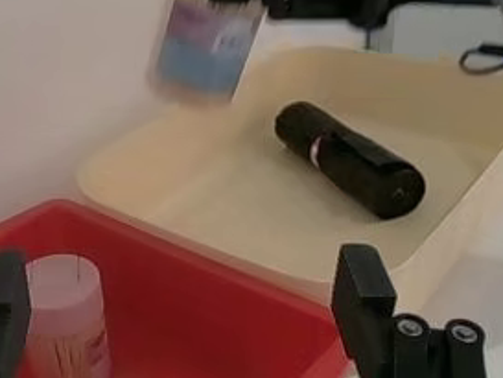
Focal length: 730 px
Planning a pinch grasp on the slim black roll: how wide is it?
[A] 97 mm
[B] 49 mm

B

What depth would a depth sensor at the camera report for the slim black roll?
[A] 174 mm
[B] 326 mm
[C] 1150 mm
[D] 612 mm

D

